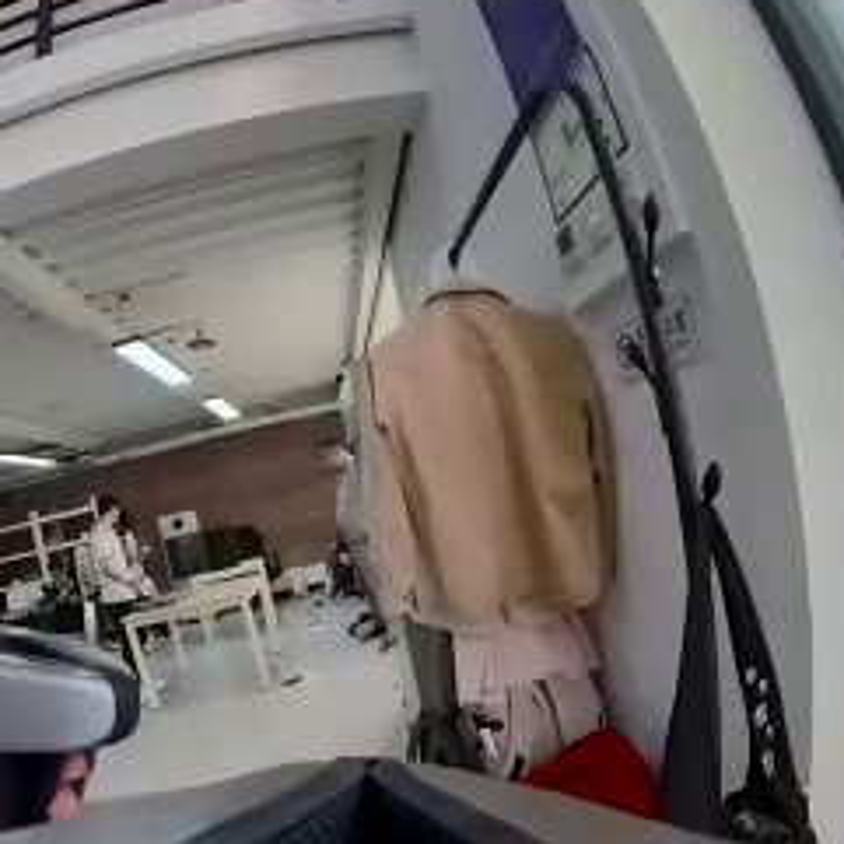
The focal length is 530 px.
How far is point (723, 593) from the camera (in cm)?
52.5
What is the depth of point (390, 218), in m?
2.802
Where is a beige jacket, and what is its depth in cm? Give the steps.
Location: (488, 432)
Edge pixels: (480, 287), (495, 620)
Size in pixels = √((495 - 480)² + (620 - 287)²) = 333 px
Physical size ≈ 75.5 cm
Depth = focal length · physical size / size in pixels = 530 · 75.5 / 333 = 120.2 cm
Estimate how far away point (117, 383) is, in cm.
502.5
